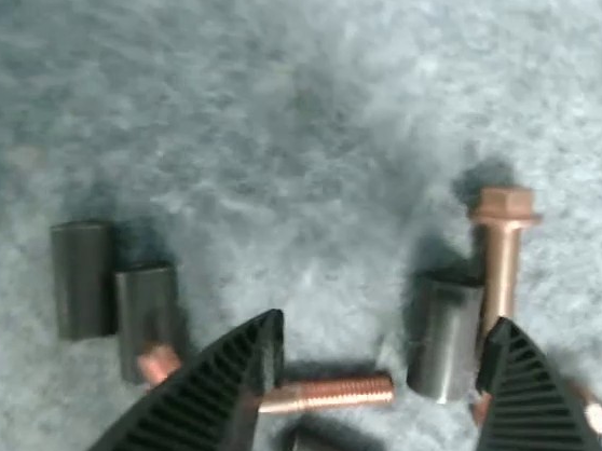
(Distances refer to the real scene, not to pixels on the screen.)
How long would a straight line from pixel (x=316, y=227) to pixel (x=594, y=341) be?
91 millimetres
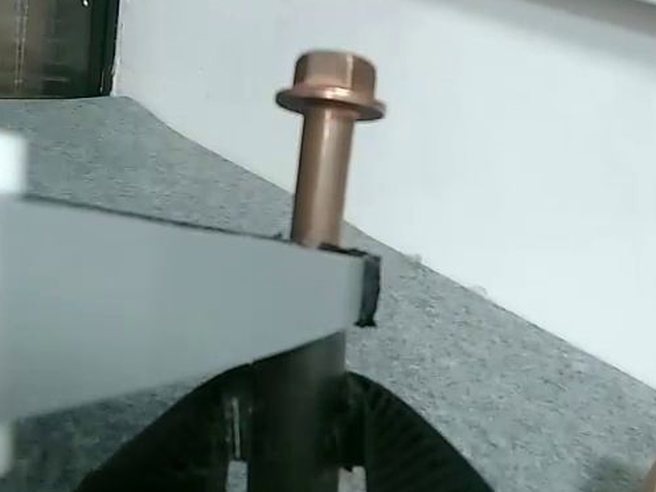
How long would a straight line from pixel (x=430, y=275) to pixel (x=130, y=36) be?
461 millimetres
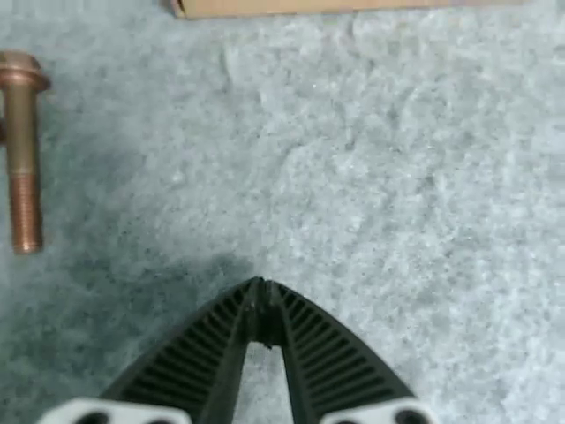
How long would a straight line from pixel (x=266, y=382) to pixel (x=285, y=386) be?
7 millimetres
